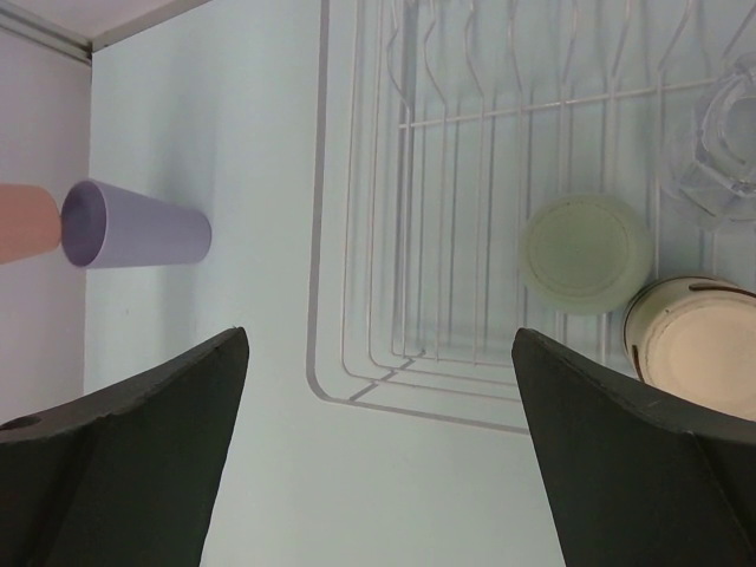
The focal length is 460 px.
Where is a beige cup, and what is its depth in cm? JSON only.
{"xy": [30, 219], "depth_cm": 38.6}
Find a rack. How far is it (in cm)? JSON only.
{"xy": [468, 112], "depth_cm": 37.8}
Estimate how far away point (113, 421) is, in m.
0.08
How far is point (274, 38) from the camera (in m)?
0.49
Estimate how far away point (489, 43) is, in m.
0.37
